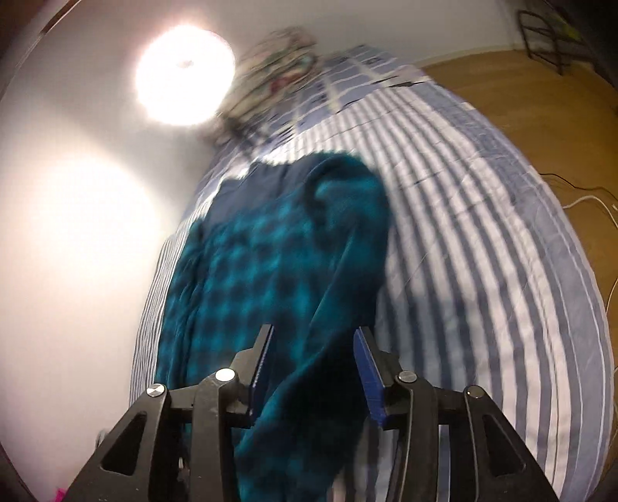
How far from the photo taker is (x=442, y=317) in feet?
0.613

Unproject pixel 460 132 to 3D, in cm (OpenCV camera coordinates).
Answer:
(20.8, -17.6, 24.0)

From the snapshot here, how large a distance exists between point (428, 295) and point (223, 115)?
74.9cm

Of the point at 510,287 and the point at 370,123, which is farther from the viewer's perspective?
the point at 370,123

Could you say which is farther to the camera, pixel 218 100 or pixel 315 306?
pixel 218 100

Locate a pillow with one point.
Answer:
[278,77]

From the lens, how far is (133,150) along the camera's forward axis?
30.83 inches

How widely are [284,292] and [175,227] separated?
85.5 centimetres

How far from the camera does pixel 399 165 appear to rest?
0.282 metres

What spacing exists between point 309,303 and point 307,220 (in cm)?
11.3

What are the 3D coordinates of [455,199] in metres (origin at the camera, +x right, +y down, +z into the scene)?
(0.160, -0.067, 0.216)

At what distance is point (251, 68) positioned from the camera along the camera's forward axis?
32.86 inches

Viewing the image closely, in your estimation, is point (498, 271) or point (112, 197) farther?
point (112, 197)

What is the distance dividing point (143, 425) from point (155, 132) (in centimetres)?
134.2

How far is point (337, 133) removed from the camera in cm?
43.8

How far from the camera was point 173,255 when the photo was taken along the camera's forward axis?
0.661 metres

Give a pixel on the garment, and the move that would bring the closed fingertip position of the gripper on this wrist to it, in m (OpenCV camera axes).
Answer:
(278,270), offset (-0.041, -0.024, 0.184)

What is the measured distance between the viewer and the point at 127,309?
0.636 metres

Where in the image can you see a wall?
[77, 231]

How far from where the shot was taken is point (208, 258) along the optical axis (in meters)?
0.460
